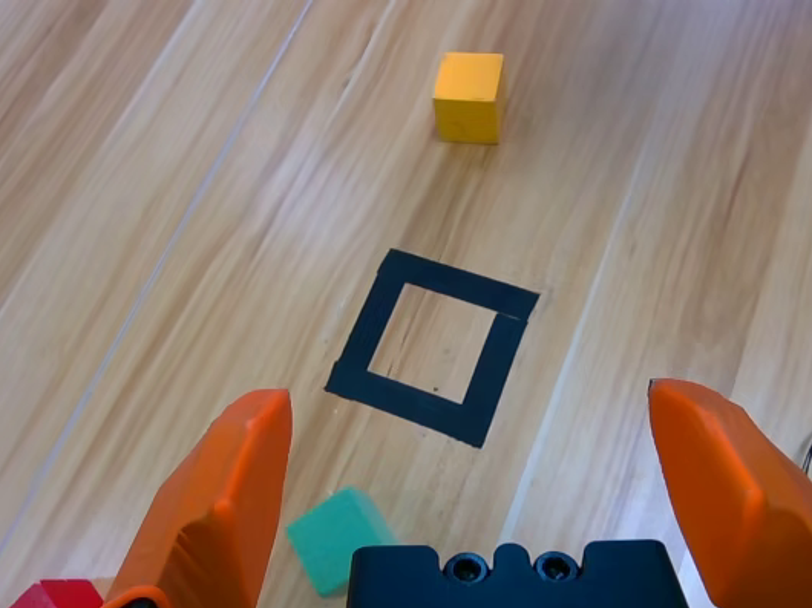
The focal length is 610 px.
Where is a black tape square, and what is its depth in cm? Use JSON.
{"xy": [468, 420], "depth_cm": 35.0}
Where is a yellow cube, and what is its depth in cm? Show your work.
Pixel: (471, 92)
Edges: (434, 96), (504, 99)
Size in the image = √((504 − 434)² + (99 − 96)²) = 70 px
Physical size ≈ 4.4 cm
Distance from the camera = focal length × physical size / size in the image = 610 × 4.4 / 70 = 38.3 cm
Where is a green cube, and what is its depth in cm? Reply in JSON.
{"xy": [345, 524], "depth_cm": 30.2}
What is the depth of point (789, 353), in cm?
33.3
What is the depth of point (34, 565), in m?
0.366
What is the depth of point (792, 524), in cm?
9.0
